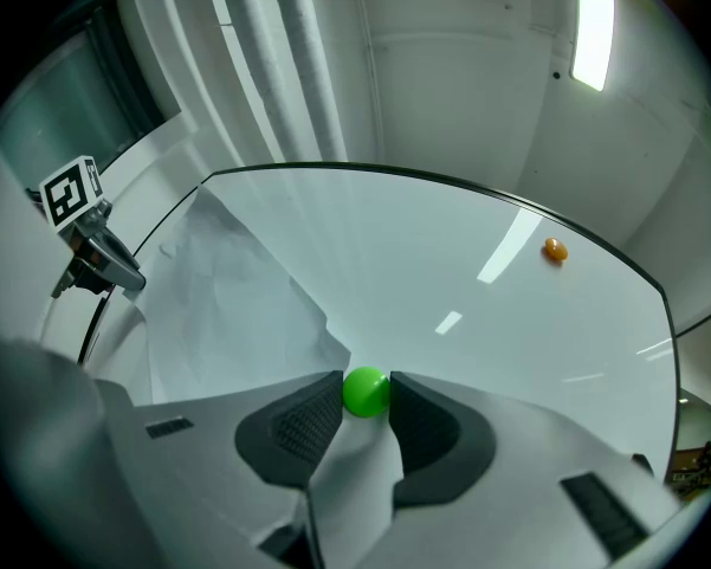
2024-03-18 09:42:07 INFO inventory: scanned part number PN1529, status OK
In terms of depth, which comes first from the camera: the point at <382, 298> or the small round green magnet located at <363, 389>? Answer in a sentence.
The small round green magnet located at <363, 389> is nearer the lens.
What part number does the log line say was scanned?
PN1529
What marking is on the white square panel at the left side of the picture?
It has a black-and-white square pattern, like a printed fiducial marker.
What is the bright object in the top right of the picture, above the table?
A ceiling light
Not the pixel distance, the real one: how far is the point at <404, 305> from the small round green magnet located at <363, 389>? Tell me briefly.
2.6 inches or so.
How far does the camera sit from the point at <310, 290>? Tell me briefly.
6.1 inches or so.
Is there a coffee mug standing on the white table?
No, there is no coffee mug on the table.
